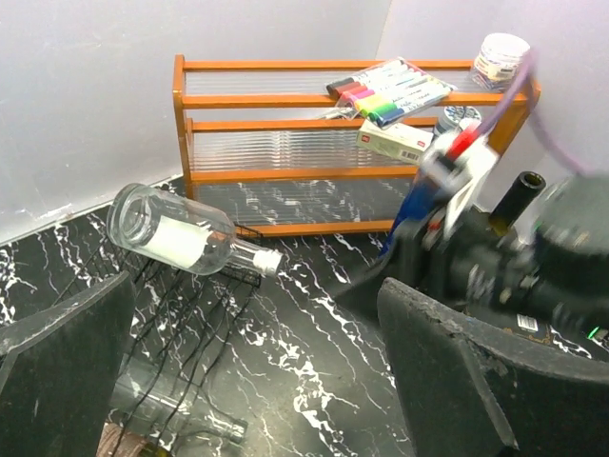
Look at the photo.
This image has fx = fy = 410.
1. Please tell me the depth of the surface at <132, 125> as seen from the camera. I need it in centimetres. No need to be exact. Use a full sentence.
From the viewpoint of this photo, the surface at <132, 125> is 72 cm away.
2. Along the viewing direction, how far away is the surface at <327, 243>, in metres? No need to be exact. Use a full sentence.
Looking through the camera, the surface at <327, 243> is about 0.76 m away.
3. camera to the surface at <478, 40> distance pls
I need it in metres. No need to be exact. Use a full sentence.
Seen from the camera, the surface at <478, 40> lies at a depth of 0.79 m.
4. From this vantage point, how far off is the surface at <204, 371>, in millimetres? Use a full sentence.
From the lens, the surface at <204, 371> is about 585 mm away.
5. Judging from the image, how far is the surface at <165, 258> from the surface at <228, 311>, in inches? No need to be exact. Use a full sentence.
The straight-line distance between the surface at <165, 258> and the surface at <228, 311> is 6 in.
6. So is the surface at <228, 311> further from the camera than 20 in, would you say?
yes
